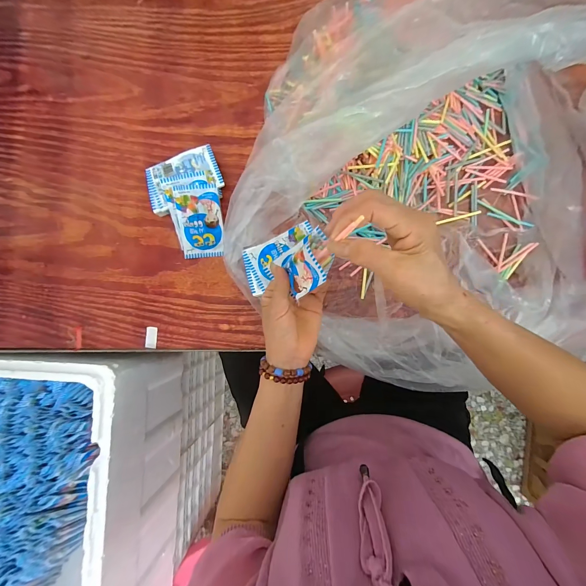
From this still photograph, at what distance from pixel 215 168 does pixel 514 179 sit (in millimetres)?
423

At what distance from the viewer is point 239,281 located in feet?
1.334

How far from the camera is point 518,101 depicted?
38.9cm

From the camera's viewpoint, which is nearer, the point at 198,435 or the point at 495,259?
the point at 495,259

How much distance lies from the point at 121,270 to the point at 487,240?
0.550 metres

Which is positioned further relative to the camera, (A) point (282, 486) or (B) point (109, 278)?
(B) point (109, 278)

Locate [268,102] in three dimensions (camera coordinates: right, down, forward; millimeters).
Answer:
(-37, -285, 415)

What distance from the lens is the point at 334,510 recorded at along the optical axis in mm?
248

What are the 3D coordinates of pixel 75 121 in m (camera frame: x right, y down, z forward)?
(-0.362, -0.286, 0.463)

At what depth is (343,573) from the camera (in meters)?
0.197

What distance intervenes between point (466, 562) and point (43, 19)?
0.894 metres

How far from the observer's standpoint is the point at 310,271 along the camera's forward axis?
0.274 m

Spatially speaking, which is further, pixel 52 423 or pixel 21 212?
pixel 52 423

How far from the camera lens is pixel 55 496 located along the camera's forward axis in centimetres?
54.2

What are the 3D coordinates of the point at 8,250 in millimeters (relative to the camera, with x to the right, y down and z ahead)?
(-472, -71, 460)

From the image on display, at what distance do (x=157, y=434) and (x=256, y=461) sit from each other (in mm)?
296

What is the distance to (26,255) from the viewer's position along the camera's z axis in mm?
459

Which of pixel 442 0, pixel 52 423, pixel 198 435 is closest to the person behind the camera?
pixel 442 0

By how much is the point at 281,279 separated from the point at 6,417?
2.184ft

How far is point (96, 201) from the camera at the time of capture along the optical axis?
44.6cm

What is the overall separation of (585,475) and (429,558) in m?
0.156

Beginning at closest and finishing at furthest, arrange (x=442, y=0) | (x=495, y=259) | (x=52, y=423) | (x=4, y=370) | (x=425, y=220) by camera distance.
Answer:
1. (x=425, y=220)
2. (x=442, y=0)
3. (x=495, y=259)
4. (x=4, y=370)
5. (x=52, y=423)

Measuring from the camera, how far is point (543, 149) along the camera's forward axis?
37.9 cm
